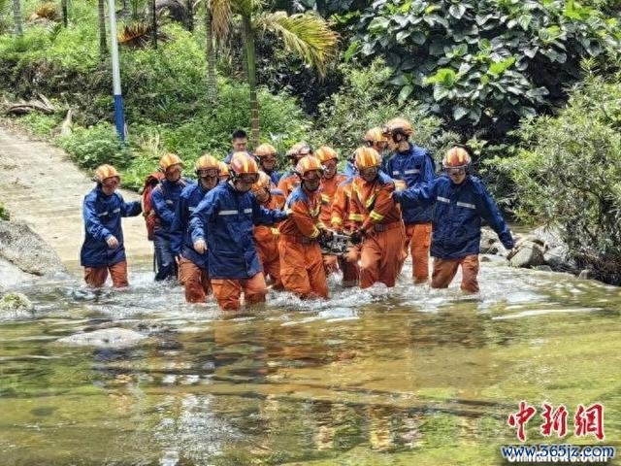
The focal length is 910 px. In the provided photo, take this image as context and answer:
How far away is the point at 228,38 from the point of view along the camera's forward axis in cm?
1989

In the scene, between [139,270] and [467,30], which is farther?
[467,30]

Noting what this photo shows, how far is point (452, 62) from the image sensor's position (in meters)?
17.2

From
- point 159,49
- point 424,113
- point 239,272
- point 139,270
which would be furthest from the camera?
point 159,49

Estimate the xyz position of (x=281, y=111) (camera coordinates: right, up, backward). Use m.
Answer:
(-0.63, 2.68, -19.97)

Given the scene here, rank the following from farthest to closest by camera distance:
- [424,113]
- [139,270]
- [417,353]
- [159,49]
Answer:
[159,49] → [424,113] → [139,270] → [417,353]

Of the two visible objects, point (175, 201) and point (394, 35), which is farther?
point (394, 35)

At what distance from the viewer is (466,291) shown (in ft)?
29.7

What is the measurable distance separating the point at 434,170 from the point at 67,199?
8.79m

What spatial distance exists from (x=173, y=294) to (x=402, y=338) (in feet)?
13.0

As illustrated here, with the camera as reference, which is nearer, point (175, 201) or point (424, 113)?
point (175, 201)

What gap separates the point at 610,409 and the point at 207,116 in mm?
16772

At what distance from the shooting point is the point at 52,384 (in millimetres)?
5492

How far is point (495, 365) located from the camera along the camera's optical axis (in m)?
5.54

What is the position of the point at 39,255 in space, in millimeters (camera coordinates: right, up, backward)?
(-3595, -302, -12031)

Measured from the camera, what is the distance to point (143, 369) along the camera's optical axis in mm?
5934

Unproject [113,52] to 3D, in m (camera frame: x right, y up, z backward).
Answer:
(-4.06, 3.70, -18.64)

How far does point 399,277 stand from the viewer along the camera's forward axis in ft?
34.4

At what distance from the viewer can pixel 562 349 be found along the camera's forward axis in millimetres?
5918

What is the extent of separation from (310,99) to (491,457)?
18127mm

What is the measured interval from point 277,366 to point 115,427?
63.4 inches

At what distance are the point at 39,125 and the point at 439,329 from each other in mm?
16167

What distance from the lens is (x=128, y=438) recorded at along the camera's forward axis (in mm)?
4301
